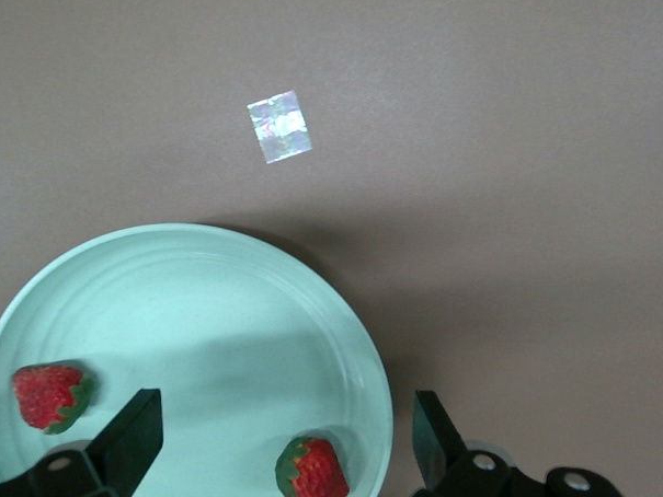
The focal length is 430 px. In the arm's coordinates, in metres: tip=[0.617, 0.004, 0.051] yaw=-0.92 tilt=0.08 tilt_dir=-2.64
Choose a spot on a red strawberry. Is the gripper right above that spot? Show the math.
Red strawberry: pixel (308, 470)
Spot straight below the gripper: (297, 341)
Error right in the picture ≈ 0.006 m
Error up in the picture ≈ -0.056 m
Picture right, in the arm's axes = (cos(yaw), sin(yaw)) = (cos(-0.92), sin(-0.92)) = (0.606, -0.796)
Picture up, in the arm's axes = (-sin(yaw), cos(yaw)) = (0.796, 0.606)
Move = error right × picture right + error up × picture up = 0.006 × (0.606, -0.796) + (-0.056) × (0.796, 0.606) = (-0.041, -0.039) m
New position = tip + move = (0.617, 0.004) + (-0.041, -0.039) = (0.576, -0.035) m
Length of the move = √((-0.041)² + (-0.039)²) = 0.057 m
Lined up (within 0.02 m)? 0.057 ≥ 0.02, so no
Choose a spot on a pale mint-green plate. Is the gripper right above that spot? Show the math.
Pale mint-green plate: pixel (201, 313)
Spot straight below the gripper: (297, 341)
Error right in the picture ≈ -0.048 m
Error up in the picture ≈ 0.016 m
Picture right, in the arm's axes = (cos(yaw), sin(yaw)) = (cos(-0.92), sin(-0.92)) = (0.606, -0.796)
Picture up, in the arm's axes = (-sin(yaw), cos(yaw)) = (0.796, 0.606)
Move = error right × picture right + error up × picture up = -0.048 × (0.606, -0.796) + 0.016 × (0.796, 0.606) = (-0.016, 0.048) m
New position = tip + move = (0.617, 0.004) + (-0.016, 0.048) = (0.601, 0.052) m
Length of the move = √((-0.016)² + 0.048²) = 0.051 m
Lined up (within 0.02 m)? 0.051 ≥ 0.02, so no
